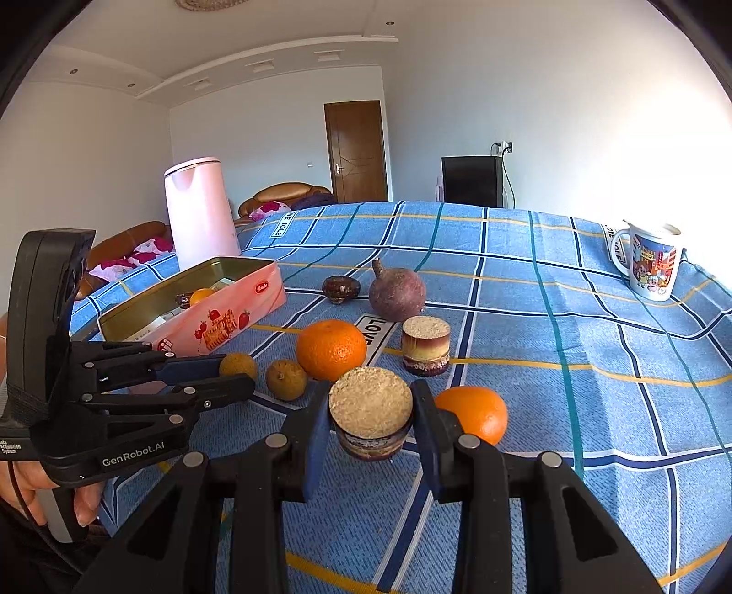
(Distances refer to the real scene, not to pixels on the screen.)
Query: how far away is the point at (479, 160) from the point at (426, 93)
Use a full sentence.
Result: The straight-line distance between the point at (426, 93) and the point at (479, 160) is 4.9 ft.
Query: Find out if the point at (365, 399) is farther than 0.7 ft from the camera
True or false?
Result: false
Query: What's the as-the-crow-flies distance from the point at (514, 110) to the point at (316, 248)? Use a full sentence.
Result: A string stretched from the point at (514, 110) to the point at (316, 248) would measure 5.3 ft.
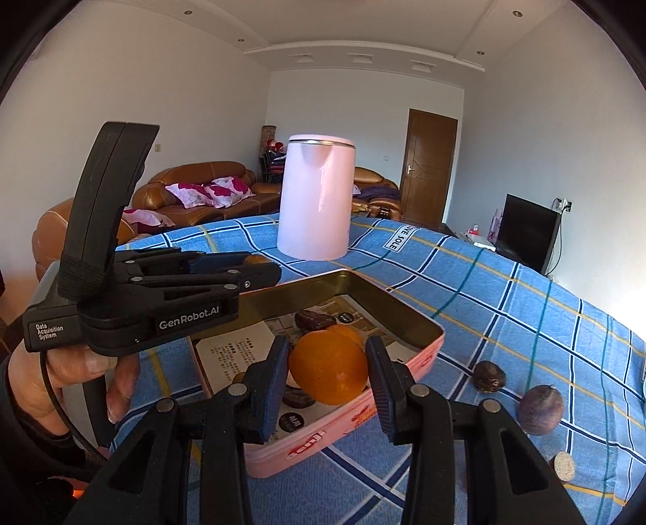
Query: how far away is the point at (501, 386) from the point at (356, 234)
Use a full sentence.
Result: The straight-line distance between the point at (356, 234) and the point at (501, 386) is 1.4 ft.
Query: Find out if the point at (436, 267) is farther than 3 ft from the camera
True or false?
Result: false
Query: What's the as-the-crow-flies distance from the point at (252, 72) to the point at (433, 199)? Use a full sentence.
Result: A string stretched from the point at (252, 72) to the point at (433, 199) would measure 12.9 ft.
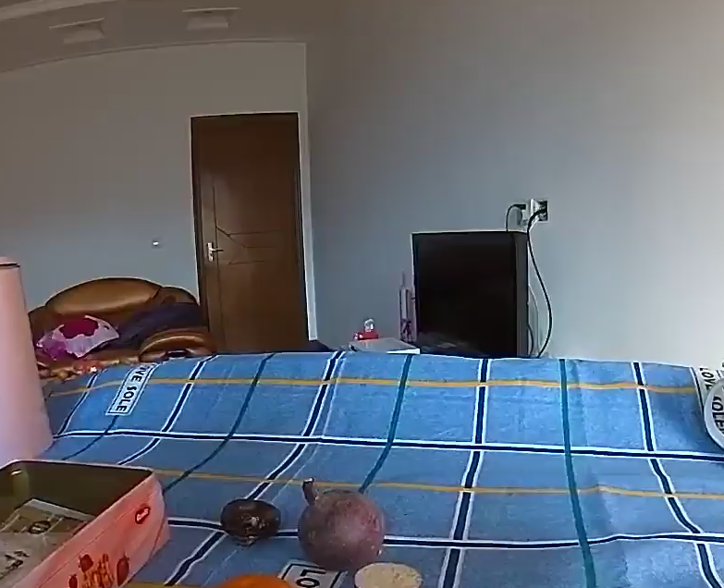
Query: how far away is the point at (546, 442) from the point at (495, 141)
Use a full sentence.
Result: The straight-line distance between the point at (495, 141) and the point at (546, 442) is 6.0 ft.
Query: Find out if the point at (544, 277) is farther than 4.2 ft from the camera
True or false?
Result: true
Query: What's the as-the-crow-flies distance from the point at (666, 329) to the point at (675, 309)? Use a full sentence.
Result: A string stretched from the point at (666, 329) to the point at (675, 309) would measure 0.2 ft.
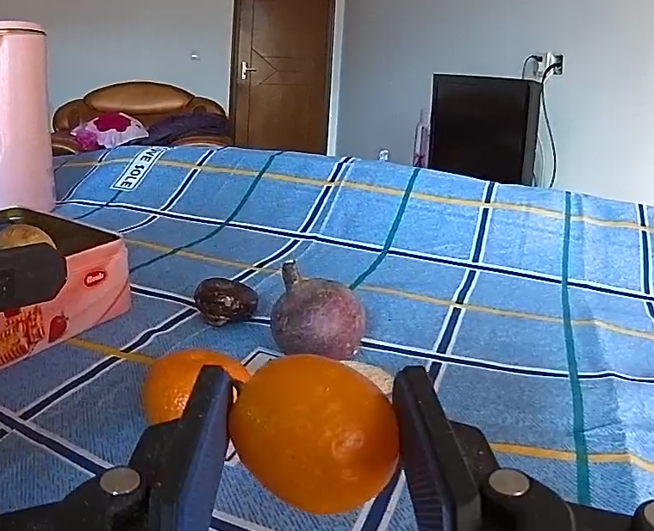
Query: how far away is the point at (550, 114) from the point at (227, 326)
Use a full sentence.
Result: The straight-line distance between the point at (227, 326) and the point at (550, 114) is 5.6 ft.
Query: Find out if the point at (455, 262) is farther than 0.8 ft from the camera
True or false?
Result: true
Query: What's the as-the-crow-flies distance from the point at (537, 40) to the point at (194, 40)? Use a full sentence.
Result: A string stretched from the point at (537, 40) to the point at (194, 40) would measure 10.4 ft.
